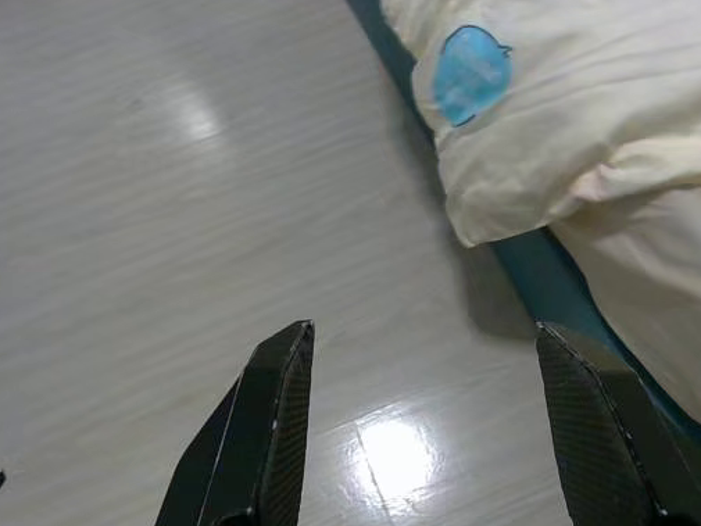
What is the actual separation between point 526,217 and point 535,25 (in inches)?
5.93

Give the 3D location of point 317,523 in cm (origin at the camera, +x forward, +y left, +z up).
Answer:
(67.6, 3.9, -31.0)

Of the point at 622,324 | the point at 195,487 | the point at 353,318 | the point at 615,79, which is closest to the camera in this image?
the point at 195,487

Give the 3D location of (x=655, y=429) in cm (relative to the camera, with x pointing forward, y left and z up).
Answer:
(7.4, -4.1, -2.2)

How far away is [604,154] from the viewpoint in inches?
15.73

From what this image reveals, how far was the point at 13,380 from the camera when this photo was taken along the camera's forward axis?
822 millimetres

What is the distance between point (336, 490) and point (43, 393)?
0.436m

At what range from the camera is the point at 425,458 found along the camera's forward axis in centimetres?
69.8

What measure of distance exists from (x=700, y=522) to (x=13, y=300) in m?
0.972

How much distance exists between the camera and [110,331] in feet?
2.737

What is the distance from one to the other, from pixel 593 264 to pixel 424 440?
1.101 feet

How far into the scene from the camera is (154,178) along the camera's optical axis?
3.078ft

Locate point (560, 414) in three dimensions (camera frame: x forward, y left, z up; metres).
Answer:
(0.102, -0.038, -0.028)

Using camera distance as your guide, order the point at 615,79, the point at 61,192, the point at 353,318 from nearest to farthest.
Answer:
the point at 615,79 < the point at 353,318 < the point at 61,192

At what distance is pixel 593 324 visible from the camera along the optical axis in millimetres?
563

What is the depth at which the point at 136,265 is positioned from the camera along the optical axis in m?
0.871

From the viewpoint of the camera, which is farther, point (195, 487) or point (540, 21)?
point (540, 21)

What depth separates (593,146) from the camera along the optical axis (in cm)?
39.9

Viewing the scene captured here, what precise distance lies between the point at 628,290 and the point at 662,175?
0.372 ft

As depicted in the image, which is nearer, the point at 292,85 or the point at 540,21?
the point at 540,21

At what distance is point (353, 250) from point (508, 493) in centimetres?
38.8

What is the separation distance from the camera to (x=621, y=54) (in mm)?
390
